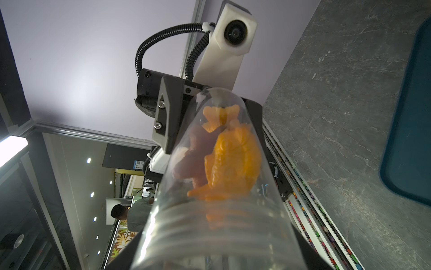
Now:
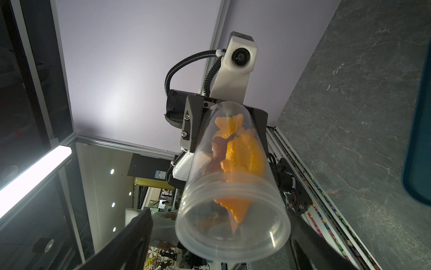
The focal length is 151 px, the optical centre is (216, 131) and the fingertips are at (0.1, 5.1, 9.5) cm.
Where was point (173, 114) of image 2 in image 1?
[146, 100]
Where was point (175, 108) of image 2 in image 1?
[148, 92]
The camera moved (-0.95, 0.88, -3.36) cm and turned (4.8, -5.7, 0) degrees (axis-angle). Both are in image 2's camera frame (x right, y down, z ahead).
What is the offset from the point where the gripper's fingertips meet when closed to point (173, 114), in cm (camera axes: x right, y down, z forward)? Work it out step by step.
Same point in image 1: (146, 100)
Lens distortion: small
Without the rotation = (146, 100) rotated by (-4.8, 5.7, 0) degrees = (164, 114)
Disparity in x = 164 - 173 = -9 px, too small to triangulate
Depth ≈ 26.0 cm
Right of the camera ≈ -7.4 cm
Down from the camera ≈ -2.6 cm
Offset = (right, down, depth) - fingertips = (-7.4, -2.6, 26.0) - (0.1, 5.1, 9.5) = (-7.5, -7.7, 16.5) cm
Between the fingers? no
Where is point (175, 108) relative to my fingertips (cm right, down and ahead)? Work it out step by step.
Same point in image 1: (148, 92)
Lens distortion: small
Without the rotation = (148, 92) rotated by (-4.8, 5.7, 0) degrees = (166, 106)
Disparity in x = 166 - 175 = -9 px, too small to triangulate
Depth ≈ 26.4 cm
Right of the camera ≈ -7.2 cm
Down from the camera ≈ -3.7 cm
Offset = (right, down, depth) - fingertips = (-7.2, -3.7, 26.4) - (0.1, 5.1, 9.5) = (-7.3, -8.8, 16.9) cm
Between the fingers? no
